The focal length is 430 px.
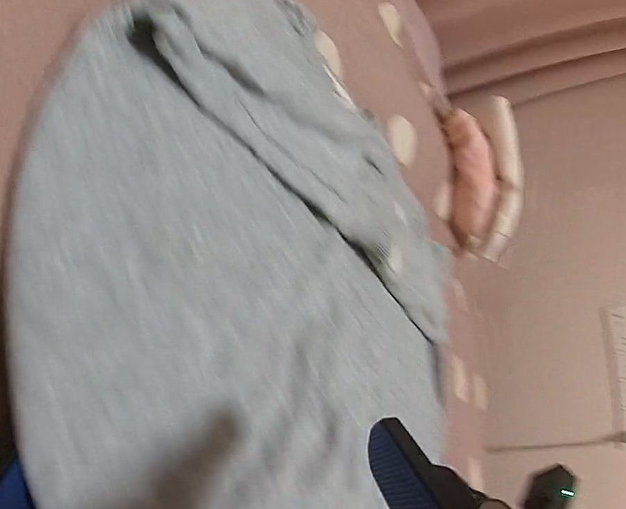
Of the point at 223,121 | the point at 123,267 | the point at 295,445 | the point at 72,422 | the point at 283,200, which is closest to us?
the point at 72,422

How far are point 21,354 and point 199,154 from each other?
0.404 ft

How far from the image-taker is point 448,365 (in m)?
0.566

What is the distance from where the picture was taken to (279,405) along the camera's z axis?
0.606 ft

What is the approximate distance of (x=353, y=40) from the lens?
49.4cm

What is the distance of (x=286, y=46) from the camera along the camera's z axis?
33.8 centimetres

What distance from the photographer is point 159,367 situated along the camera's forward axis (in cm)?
13.4

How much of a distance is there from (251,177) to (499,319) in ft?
4.197

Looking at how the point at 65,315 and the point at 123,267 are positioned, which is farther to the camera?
the point at 123,267

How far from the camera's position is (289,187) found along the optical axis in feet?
0.857

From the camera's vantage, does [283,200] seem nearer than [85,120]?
No

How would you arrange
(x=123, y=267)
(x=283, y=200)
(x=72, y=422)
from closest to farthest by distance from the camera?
(x=72, y=422) < (x=123, y=267) < (x=283, y=200)

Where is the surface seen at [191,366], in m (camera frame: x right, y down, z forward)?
(-0.044, 0.041, 0.146)

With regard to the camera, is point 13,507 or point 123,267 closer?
point 13,507

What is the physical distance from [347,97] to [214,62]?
0.243 metres

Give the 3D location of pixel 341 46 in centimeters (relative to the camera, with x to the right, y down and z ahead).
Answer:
(4.6, -25.3, 47.9)

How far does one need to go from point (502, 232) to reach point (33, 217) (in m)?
0.775

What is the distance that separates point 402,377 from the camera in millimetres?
357

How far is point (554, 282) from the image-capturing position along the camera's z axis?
4.126 ft

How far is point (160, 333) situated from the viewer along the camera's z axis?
0.455 ft

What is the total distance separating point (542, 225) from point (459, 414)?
103.1 cm

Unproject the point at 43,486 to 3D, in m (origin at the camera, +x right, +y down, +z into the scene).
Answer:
(-0.068, 0.060, 0.082)

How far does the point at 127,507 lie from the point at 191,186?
0.422 ft
